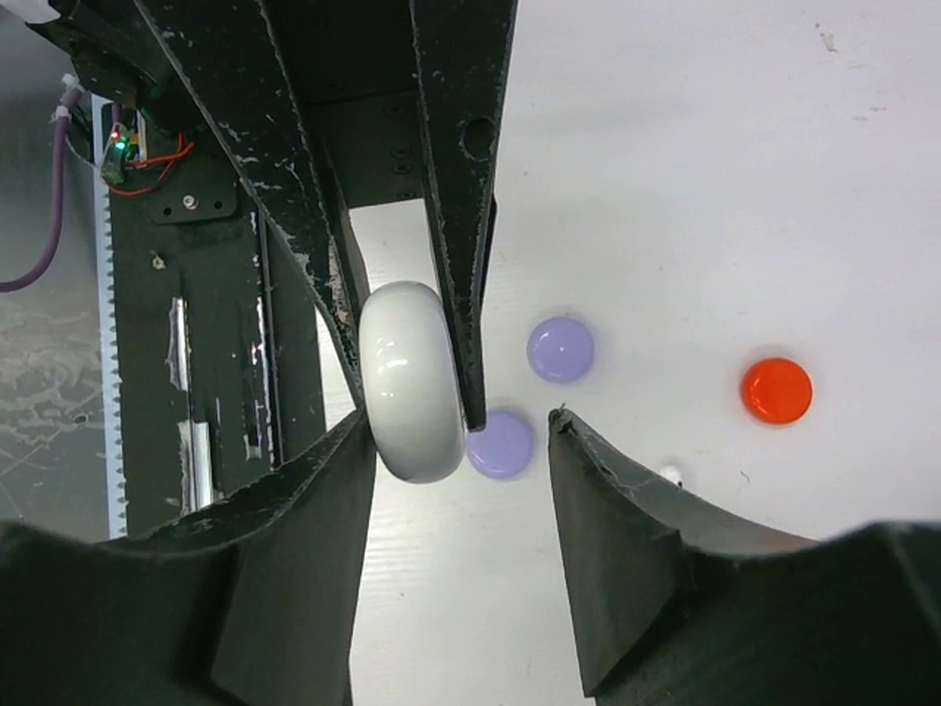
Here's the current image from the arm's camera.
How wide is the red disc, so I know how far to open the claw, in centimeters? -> The red disc: about 4.9 centimetres.
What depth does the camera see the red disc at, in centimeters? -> 41.3 centimetres, roughly.
